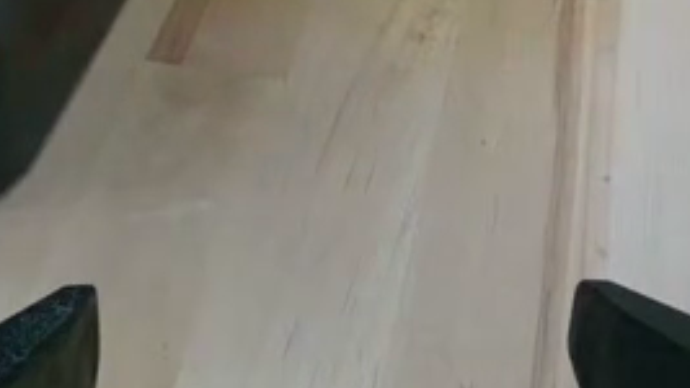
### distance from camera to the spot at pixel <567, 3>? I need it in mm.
246 millimetres

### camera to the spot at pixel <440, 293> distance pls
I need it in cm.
19.4 centimetres

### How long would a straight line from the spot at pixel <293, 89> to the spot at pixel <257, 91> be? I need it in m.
0.010 metres

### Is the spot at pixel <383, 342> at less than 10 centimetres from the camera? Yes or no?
no

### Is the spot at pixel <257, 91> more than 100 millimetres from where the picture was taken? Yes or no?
yes

